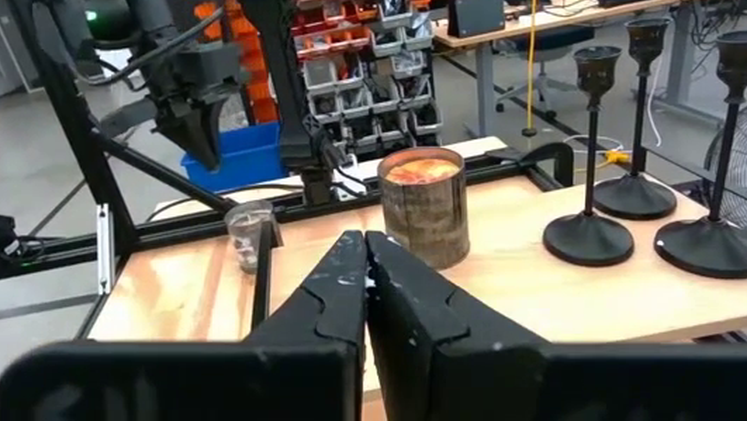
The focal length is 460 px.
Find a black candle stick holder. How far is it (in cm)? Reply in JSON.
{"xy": [587, 240], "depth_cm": 38.2}
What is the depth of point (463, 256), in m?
0.41
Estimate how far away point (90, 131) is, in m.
0.74
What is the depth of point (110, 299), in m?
0.72
